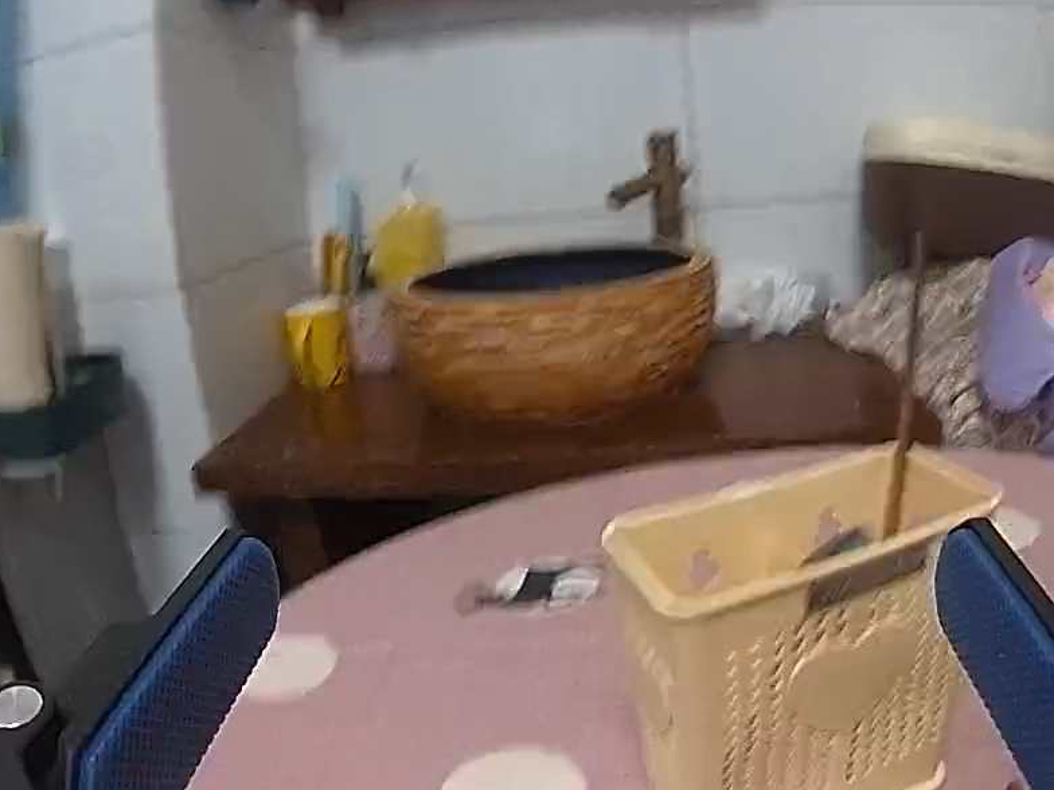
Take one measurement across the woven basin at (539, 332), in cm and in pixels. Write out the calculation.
Real span ≈ 33.4 cm
Edge pixels: (401, 349), (711, 323)
Apparent span = √((711 - 401)² + (349 - 323)²) = 311 px
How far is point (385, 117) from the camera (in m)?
1.18
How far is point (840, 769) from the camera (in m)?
0.28
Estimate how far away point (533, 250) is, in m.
1.12
